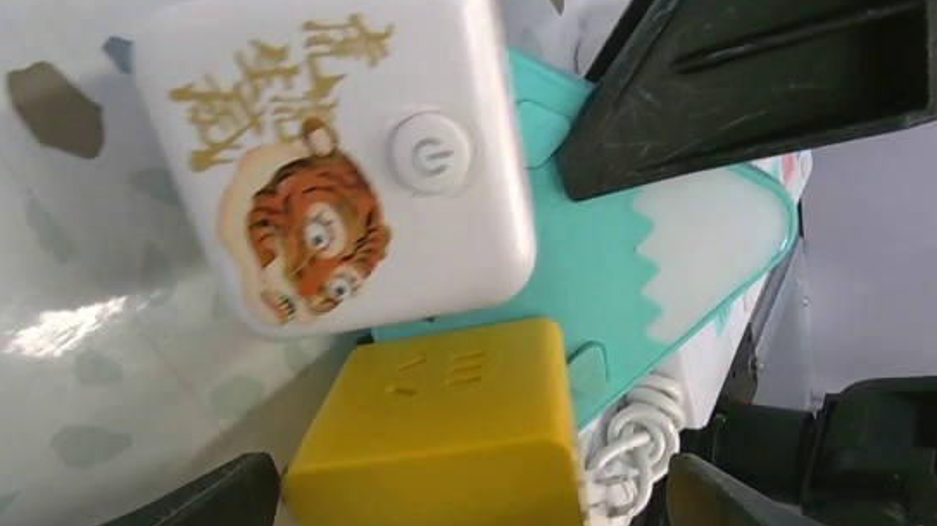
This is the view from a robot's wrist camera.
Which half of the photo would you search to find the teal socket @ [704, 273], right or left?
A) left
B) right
B)

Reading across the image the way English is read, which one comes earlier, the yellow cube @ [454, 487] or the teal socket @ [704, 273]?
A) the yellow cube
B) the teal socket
A)

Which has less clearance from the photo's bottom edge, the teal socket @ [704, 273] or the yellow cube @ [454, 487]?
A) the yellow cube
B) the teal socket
A)

